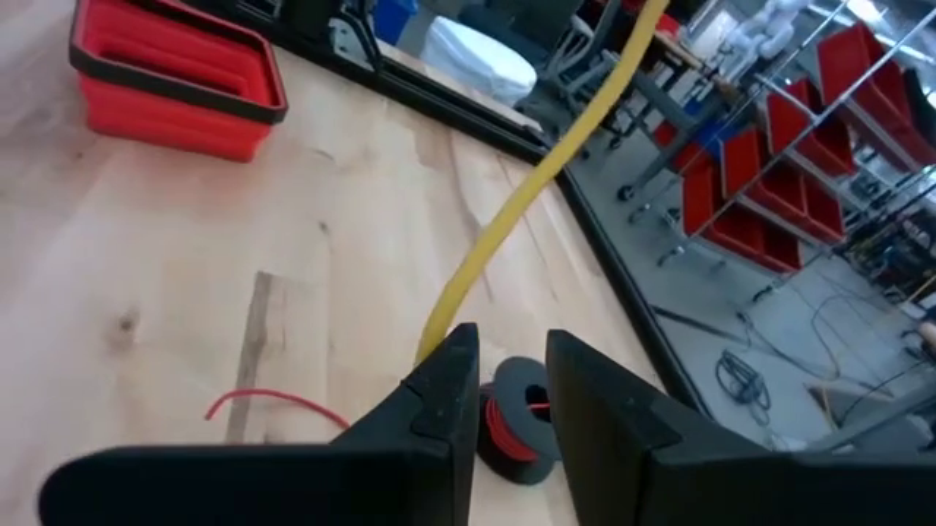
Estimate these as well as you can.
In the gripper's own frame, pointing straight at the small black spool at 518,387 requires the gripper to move down.
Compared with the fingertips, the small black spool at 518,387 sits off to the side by 1.7 cm right.
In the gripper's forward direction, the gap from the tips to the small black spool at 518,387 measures 14.0 cm.
